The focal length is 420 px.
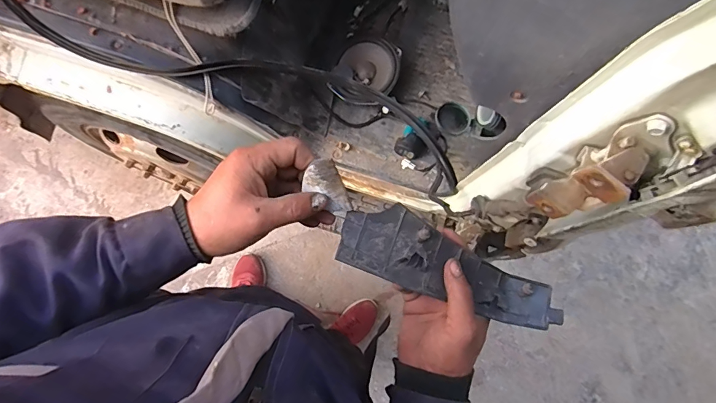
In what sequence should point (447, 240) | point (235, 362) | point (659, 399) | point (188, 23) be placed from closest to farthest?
point (235, 362) < point (447, 240) < point (188, 23) < point (659, 399)

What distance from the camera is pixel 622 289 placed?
4.962 ft

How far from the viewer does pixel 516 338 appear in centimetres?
148.6

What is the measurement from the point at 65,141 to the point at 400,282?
5.701ft

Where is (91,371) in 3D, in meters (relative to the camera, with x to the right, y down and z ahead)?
(-0.158, 0.101, 0.247)

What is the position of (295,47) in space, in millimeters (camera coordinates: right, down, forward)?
(-127, -310, 840)

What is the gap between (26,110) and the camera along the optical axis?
1.201 m

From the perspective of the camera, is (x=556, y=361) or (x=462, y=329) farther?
(x=556, y=361)

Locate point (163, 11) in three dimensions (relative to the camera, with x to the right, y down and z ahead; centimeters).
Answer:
(-31.8, -31.0, 68.1)

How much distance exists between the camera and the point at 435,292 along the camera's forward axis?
41.9 centimetres

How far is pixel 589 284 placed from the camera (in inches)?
59.54

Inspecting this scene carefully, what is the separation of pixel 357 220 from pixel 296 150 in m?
0.095

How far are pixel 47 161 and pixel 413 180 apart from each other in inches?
60.53

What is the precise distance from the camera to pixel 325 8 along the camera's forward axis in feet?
2.833

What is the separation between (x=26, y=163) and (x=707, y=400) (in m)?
2.670

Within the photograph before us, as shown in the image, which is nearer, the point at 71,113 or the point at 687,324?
the point at 71,113

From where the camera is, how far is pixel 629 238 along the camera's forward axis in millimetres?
1537

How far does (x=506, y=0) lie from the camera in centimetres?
36.7

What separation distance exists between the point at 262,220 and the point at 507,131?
38.6 centimetres

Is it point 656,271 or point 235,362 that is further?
point 656,271

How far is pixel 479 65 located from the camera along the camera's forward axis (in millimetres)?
462

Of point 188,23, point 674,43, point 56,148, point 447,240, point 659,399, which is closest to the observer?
point 674,43

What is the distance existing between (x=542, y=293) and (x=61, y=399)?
1.298 feet
